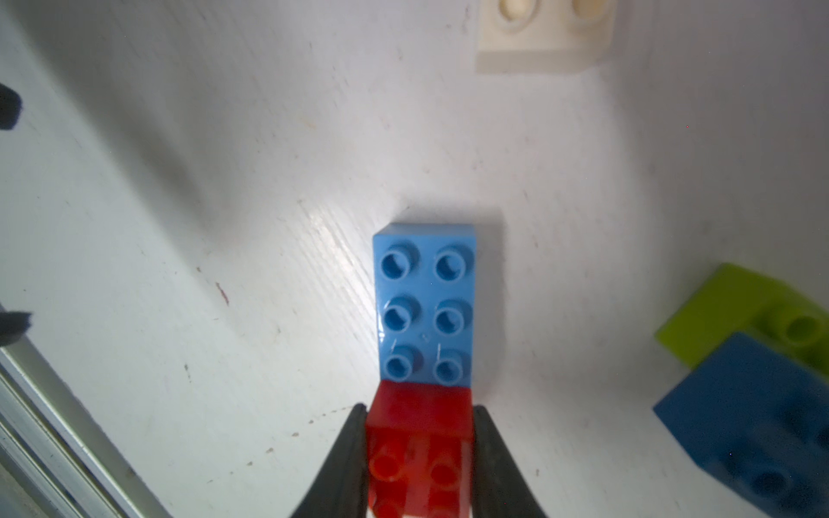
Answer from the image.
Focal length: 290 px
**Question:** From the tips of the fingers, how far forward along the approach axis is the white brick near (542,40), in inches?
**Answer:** Roughly 1.0 in.

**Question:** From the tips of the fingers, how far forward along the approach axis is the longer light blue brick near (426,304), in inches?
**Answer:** Roughly 0.2 in.

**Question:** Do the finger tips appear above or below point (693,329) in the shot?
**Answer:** The finger tips appear below point (693,329) in the shot.

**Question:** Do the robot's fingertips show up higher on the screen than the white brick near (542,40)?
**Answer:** No.

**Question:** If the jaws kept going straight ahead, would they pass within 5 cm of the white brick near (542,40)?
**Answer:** No.

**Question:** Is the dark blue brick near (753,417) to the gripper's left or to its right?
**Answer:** Right!

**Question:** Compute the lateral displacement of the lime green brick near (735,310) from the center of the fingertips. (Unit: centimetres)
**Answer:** My estimate is 8.5 cm right.

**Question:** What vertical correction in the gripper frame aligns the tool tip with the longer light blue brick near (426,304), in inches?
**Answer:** It's 1.6 in up.

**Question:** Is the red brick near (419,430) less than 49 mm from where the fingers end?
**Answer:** Yes.

